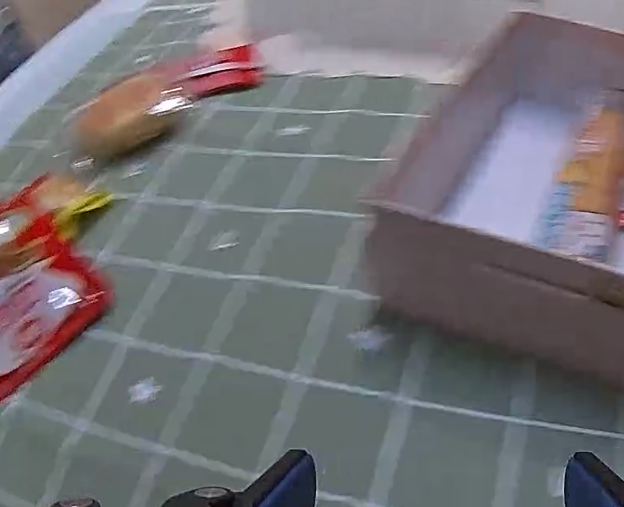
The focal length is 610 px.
Query: What's the camera's distance to the red snack packet at (20, 289), in centimeters? Number only.
Result: 31.7
Query: How far off is the bun from whoever took this picture, in centimeters? Number only.
Result: 40.4
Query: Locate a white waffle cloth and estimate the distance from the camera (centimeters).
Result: white waffle cloth not found
Query: distance camera the point at (76, 172)
Give it in centimeters. Number only.
Result: 42.1
Query: Between the point at (294, 108) and the point at (247, 328), what's closest to the camera?
Result: point at (247, 328)
Query: Is an orange stick pack visible? Reply YES or NO.
Result: YES
